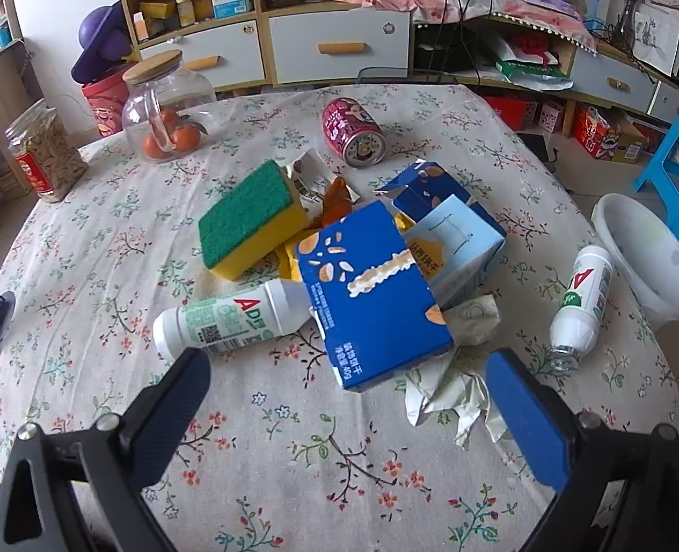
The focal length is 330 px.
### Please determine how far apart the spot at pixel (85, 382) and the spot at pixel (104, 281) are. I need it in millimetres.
102 mm

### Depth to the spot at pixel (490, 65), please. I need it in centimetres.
80.1 cm

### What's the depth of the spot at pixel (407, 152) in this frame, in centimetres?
34.8 cm

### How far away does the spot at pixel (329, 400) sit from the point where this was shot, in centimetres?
19.6 cm

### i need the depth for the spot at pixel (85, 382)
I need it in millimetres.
197 mm

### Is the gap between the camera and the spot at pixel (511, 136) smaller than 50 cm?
Yes

